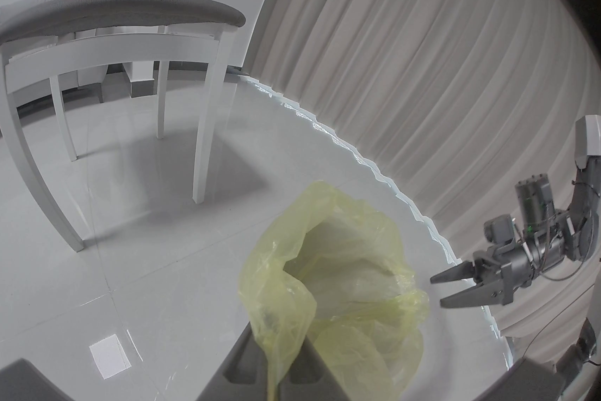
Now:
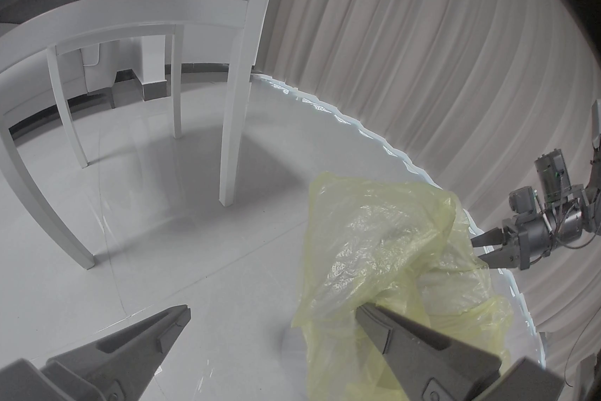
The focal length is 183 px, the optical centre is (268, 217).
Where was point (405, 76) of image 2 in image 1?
[381, 90]
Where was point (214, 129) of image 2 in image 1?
[193, 131]
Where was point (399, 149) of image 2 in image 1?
[369, 158]
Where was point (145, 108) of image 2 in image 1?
[131, 105]
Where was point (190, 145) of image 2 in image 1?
[171, 145]
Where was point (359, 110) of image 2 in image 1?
[334, 120]
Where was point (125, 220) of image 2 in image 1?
[110, 211]
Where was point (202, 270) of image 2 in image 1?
[174, 255]
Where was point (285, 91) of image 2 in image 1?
[270, 96]
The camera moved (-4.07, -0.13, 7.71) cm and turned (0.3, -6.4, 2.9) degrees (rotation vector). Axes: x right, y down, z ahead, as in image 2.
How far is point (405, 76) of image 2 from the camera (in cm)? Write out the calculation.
Match in image 1: (381, 90)
Lens distortion: too large to triangulate
Depth by eye ≈ 77.9 cm
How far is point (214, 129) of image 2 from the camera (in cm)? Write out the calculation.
Match in image 1: (193, 131)
Lens distortion: too large to triangulate
Depth by eye ≈ 67.0 cm
